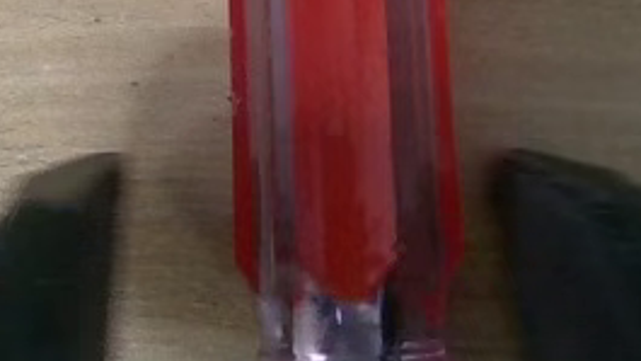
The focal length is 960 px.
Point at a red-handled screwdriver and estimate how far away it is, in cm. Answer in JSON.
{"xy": [342, 124], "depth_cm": 9.3}
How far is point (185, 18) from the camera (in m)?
0.118
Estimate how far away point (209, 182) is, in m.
0.114
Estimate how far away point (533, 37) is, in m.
0.112
